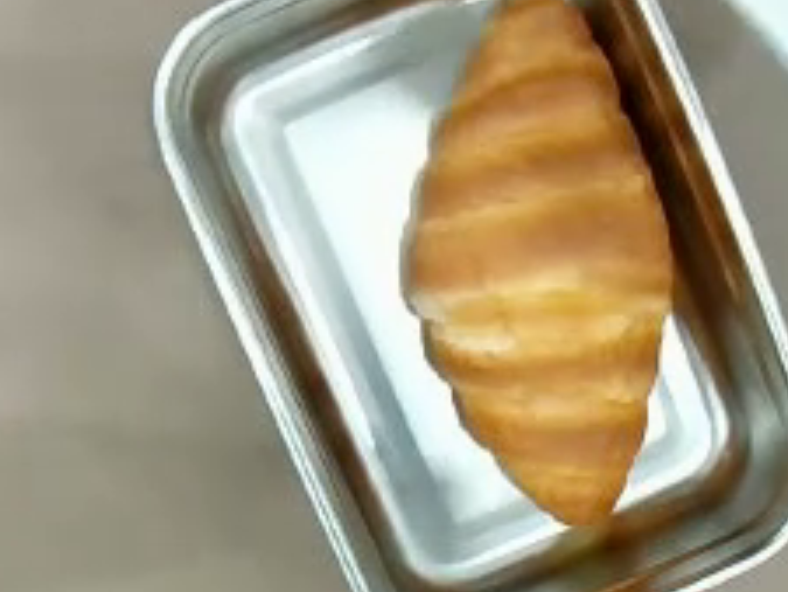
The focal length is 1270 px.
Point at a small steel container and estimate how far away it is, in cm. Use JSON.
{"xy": [306, 85], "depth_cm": 35.5}
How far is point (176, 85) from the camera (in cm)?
31.4
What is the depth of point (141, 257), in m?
0.36
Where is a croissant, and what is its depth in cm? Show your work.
Pixel: (541, 239)
Edge pixels: (498, 463), (588, 34)
Size in pixels = sqrt((588 - 498)^2 + (463 - 34)^2) = 438 px
Actual size: about 11.8 cm
Depth = focal length * actual size / size in pixels = 1270 * 11.8 / 438 = 34.2 cm
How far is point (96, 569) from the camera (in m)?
0.38
